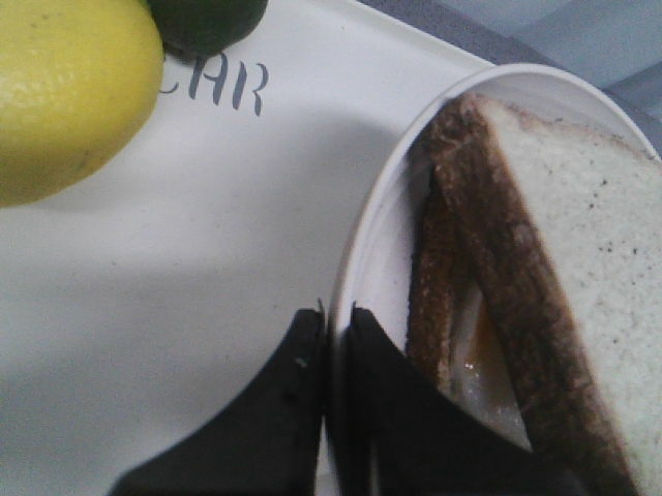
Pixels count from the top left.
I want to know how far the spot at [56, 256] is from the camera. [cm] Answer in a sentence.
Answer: Along the camera's viewing axis, the spot at [56, 256] is 17.9 cm out.
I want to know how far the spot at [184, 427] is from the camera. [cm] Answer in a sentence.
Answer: Along the camera's viewing axis, the spot at [184, 427] is 18.8 cm out.
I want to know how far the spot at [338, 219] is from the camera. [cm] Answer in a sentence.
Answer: Along the camera's viewing axis, the spot at [338, 219] is 26.6 cm out.
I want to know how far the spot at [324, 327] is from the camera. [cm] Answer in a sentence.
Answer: Along the camera's viewing axis, the spot at [324, 327] is 11.6 cm out.
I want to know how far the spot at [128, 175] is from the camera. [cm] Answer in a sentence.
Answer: Along the camera's viewing axis, the spot at [128, 175] is 20.3 cm out.
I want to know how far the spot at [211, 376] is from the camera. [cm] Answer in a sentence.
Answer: Along the camera's viewing axis, the spot at [211, 376] is 20.0 cm out.
